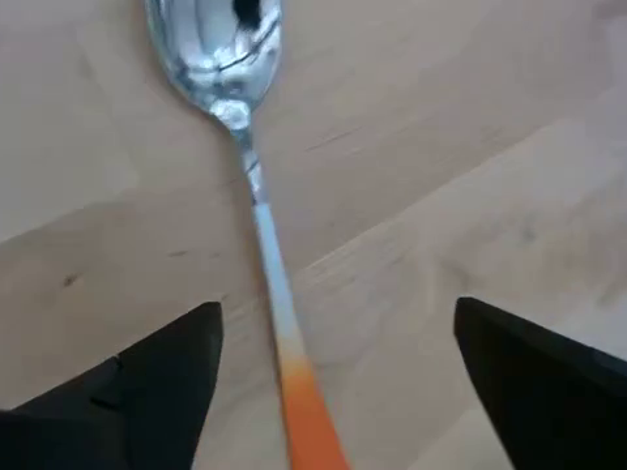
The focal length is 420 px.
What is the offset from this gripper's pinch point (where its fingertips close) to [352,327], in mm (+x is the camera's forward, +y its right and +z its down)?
(56, 9, 16)

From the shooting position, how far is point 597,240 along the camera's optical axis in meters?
0.258

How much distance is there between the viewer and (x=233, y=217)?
14.1cm

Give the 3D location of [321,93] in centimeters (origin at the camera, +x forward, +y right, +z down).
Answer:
(15.9, 0.3, -5.3)

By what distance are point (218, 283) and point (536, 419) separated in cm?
9.5

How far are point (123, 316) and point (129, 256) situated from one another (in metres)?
0.018

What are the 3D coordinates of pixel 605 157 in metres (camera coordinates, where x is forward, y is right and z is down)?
(0.265, 0.179, -0.048)

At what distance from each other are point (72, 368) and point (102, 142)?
6.5 centimetres

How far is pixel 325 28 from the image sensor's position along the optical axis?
6.32 inches

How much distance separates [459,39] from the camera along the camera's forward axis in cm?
19.9

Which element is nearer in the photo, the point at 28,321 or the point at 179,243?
the point at 28,321

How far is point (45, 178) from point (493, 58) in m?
0.203

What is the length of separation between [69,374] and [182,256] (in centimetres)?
4.5

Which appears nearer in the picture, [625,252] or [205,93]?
[205,93]

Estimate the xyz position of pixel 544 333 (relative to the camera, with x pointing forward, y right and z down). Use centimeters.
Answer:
(8.4, 4.5, 1.9)

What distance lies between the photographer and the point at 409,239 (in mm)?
181

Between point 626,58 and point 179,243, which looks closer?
point 179,243

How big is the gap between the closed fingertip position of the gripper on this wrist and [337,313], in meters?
0.053

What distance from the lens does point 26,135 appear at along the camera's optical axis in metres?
0.110

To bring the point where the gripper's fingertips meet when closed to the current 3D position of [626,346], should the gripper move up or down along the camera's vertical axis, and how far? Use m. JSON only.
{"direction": "down", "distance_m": 0.051}

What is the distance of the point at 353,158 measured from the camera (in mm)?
166

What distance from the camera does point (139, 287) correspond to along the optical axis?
12.5cm

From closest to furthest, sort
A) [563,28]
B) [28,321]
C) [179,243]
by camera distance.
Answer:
[28,321] < [179,243] < [563,28]

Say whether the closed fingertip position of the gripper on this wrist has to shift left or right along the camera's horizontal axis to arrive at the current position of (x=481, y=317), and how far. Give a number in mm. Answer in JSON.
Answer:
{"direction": "right", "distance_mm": 31}

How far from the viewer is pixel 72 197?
11.6cm

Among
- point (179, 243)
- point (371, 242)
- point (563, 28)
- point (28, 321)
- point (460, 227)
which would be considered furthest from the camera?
point (563, 28)

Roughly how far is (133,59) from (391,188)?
0.106m
